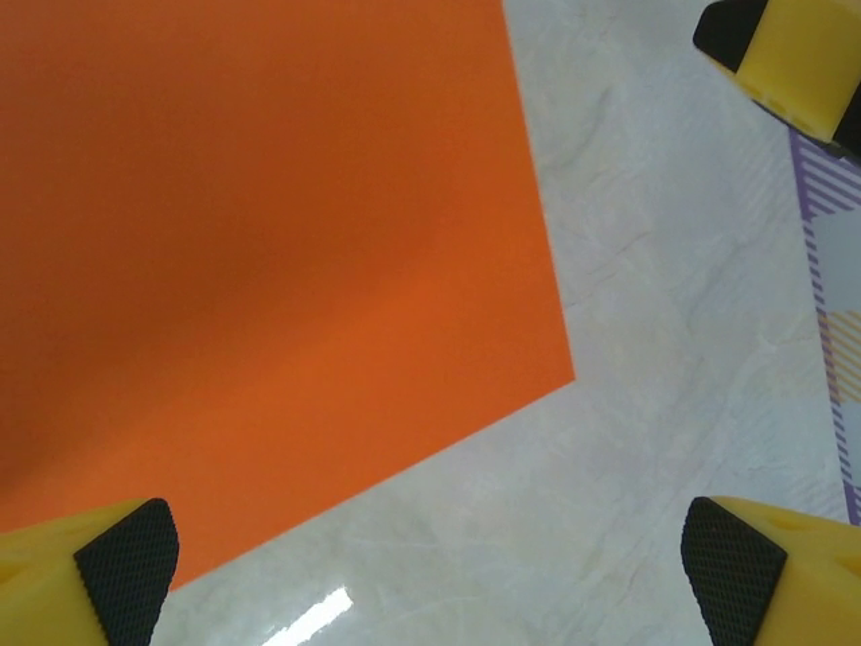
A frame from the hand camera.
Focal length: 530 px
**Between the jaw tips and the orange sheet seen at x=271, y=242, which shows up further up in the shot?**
the orange sheet seen at x=271, y=242

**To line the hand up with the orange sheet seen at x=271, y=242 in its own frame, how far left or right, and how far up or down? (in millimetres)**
left: 40 millimetres; up: 31 millimetres

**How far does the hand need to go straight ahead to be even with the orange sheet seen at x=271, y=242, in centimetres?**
roughly 6.6 centimetres

